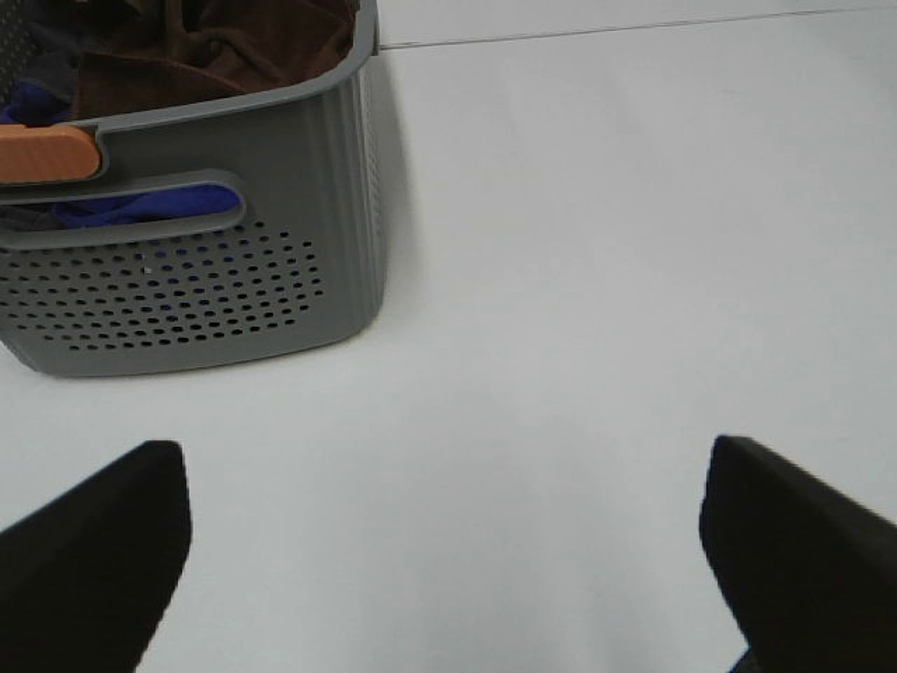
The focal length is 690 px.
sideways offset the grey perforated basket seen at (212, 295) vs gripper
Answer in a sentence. Measured left/right from the fingertips, the grey perforated basket seen at (212, 295) sits 12.4 centimeters to the left.
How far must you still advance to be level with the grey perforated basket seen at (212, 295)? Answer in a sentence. The remaining forward travel before the fingers are even with the grey perforated basket seen at (212, 295) is 25.8 centimeters.
